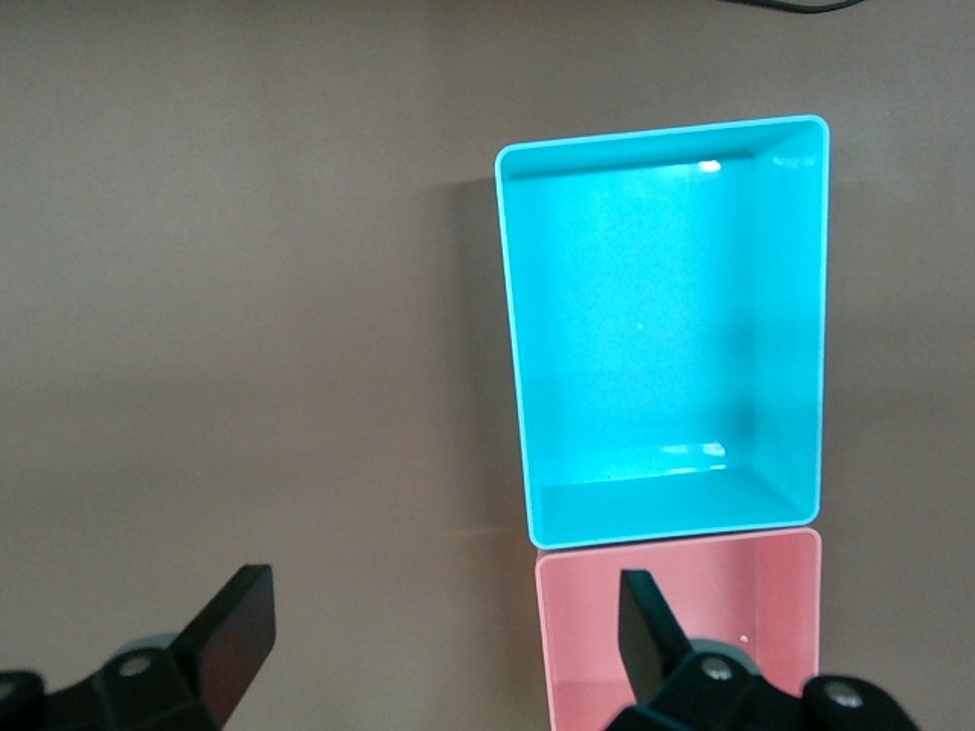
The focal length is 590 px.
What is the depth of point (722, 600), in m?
0.604
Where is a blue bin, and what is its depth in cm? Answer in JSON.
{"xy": [664, 250], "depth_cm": 53.2}
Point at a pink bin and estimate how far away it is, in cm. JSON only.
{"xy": [742, 590], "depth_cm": 60.2}
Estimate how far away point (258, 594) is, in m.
0.140
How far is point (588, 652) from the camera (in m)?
0.617
